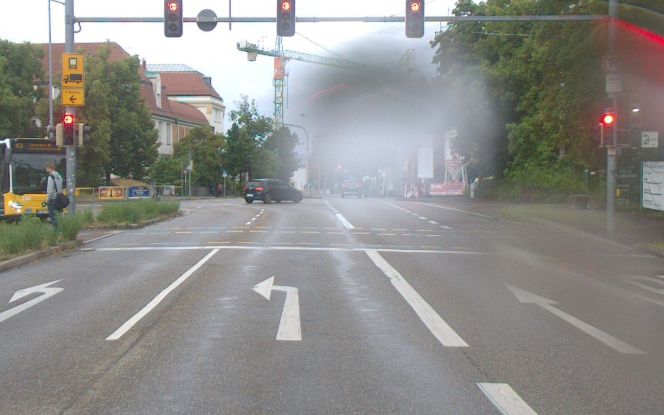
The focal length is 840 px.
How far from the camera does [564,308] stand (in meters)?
10.4

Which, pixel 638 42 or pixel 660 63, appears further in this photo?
pixel 660 63

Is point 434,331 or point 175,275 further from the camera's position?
point 175,275

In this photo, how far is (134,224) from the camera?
84.2 feet

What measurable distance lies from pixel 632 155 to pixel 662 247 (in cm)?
1725

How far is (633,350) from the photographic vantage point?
26.1 ft

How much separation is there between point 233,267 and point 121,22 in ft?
36.8

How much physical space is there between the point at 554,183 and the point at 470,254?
33.2 meters

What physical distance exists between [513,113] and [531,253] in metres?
38.2

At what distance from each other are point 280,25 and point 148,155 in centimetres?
5420

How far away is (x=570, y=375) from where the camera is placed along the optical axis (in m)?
6.89

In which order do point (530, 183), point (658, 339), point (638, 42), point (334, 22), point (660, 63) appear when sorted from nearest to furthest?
point (658, 339) < point (334, 22) < point (638, 42) < point (660, 63) < point (530, 183)

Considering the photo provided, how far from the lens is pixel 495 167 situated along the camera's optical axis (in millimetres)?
60561

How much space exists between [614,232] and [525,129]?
27.7 metres

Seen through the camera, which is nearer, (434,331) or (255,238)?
(434,331)

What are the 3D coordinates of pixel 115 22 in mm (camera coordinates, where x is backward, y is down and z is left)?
(-22856, -4908, 6009)

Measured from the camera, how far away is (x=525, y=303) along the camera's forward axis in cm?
1072

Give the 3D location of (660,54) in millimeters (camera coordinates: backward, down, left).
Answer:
(-26776, -4613, -10349)

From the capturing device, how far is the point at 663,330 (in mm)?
9175

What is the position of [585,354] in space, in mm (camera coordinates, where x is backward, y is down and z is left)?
(-7648, 1250, -2265)

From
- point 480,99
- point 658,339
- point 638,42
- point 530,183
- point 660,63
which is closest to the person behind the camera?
point 658,339

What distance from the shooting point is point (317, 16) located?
75.5 feet

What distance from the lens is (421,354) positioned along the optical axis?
7.46 meters
